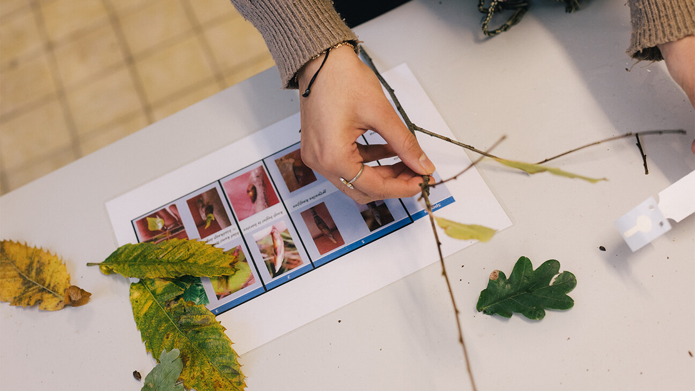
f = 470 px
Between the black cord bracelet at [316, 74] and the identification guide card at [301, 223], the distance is 0.134 metres.
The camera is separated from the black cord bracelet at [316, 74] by 0.369 metres.
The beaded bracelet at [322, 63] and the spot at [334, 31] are 0.029 metres apart.
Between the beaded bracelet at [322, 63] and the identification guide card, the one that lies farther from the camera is the identification guide card.
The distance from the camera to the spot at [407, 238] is 0.408 metres.
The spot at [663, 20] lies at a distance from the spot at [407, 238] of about 0.258 metres.
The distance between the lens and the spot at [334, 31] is 0.375 metres.
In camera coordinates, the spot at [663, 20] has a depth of 0.354 metres.
